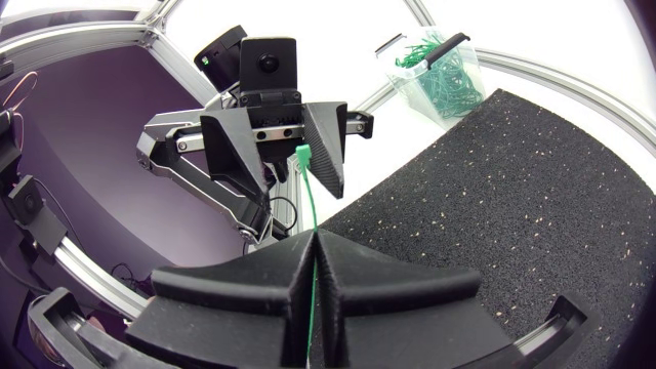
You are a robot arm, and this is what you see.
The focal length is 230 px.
In camera coordinates, the spot at 162,219 has a depth of 1263 millimetres.
The spot at 232,115 has a depth from the camera of 136 millimetres.
The spot at 269,95 appears at a camera distance of 164 millimetres.
Of the two, the spot at 193,48 and the spot at 454,156, the one nearest the camera is the spot at 454,156.
Measured from the camera, the spot at 273,154 is 176 millimetres away.
The distance from the camera to the spot at 327,108 comes out to 153 millimetres.
The segment joining the spot at 232,115 and the spot at 327,108 has a length of 63 millimetres.
